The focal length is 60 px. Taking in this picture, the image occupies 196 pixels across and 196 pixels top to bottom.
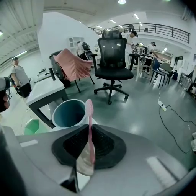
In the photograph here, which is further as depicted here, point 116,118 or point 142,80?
point 142,80

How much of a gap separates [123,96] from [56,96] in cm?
109.8

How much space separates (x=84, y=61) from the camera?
3.247ft

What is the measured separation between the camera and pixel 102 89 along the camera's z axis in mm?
1113

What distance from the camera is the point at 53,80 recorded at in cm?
62.9

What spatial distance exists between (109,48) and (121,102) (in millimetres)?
973

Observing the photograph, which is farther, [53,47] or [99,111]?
[53,47]

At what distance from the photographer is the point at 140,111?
2.674ft

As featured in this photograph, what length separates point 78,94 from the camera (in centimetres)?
118.6

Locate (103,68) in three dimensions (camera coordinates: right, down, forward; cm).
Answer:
(10.8, -49.1, 91.5)

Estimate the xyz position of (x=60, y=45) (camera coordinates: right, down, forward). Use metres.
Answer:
(-1.678, -2.443, 1.729)

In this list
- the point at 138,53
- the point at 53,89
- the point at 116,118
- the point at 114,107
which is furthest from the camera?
the point at 138,53

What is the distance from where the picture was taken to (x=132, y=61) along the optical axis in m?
0.721

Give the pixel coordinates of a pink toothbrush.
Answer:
[89,126]

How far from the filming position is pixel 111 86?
41.81 inches

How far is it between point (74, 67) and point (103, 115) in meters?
0.944

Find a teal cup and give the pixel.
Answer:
[69, 114]

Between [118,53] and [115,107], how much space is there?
0.946 meters

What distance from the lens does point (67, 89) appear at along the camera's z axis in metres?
1.370
